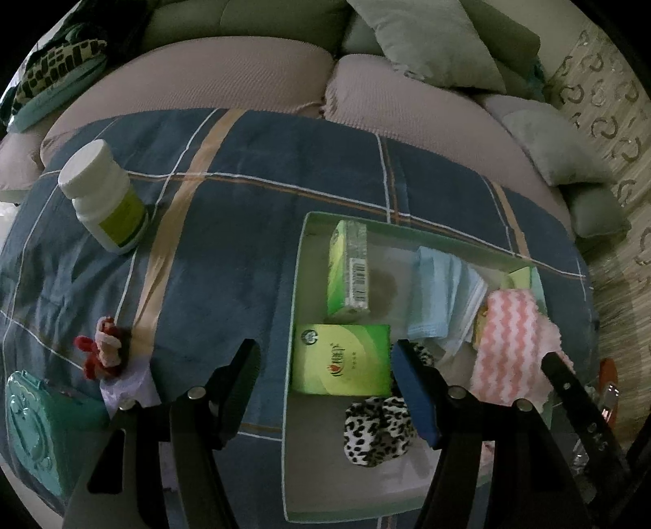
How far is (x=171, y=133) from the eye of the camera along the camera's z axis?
0.780 ft

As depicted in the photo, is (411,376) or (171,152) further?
(171,152)

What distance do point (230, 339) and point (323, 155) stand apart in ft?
0.706

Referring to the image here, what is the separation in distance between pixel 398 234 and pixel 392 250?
0.054 feet

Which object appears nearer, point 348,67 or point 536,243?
point 536,243

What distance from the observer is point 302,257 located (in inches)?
8.01

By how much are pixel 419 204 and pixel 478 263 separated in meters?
0.093

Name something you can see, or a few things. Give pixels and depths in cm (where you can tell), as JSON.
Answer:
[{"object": "folded light blue cloth", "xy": [442, 293], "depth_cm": 18.8}, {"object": "white bottle", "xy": [104, 195]}, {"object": "shallow pale green box", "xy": [299, 285]}, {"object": "pink-and-white wavy cloth", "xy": [509, 346], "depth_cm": 16.9}, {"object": "blue plaid blanket", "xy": [244, 195], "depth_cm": 21.5}, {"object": "leopard-print scrunchie", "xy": [376, 433], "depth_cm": 12.7}]

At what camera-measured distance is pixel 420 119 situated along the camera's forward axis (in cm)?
37.1

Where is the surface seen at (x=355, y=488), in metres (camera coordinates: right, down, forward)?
(0.024, 0.162, 0.143)

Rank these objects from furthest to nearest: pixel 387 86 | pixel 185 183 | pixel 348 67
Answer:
1. pixel 348 67
2. pixel 387 86
3. pixel 185 183

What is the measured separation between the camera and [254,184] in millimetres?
222

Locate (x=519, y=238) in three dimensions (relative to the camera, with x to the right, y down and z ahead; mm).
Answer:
(296, -63, 290)

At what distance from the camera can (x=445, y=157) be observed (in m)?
0.346

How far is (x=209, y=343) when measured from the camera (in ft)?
0.548

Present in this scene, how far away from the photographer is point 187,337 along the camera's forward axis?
16.4 cm

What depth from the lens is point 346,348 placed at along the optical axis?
0.151m

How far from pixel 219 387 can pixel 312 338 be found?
0.281 ft
